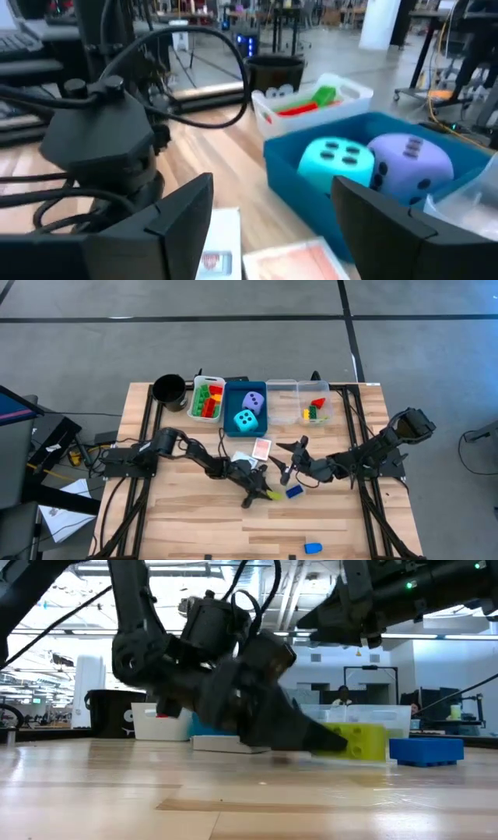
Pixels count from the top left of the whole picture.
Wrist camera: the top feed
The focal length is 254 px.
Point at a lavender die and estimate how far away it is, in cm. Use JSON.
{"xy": [411, 162], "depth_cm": 29.1}
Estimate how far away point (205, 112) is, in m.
0.62
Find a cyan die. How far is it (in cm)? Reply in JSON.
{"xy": [335, 163], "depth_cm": 28.5}
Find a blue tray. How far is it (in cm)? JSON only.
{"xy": [294, 184], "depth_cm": 30.5}
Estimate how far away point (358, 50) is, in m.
5.69
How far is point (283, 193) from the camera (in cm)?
34.1
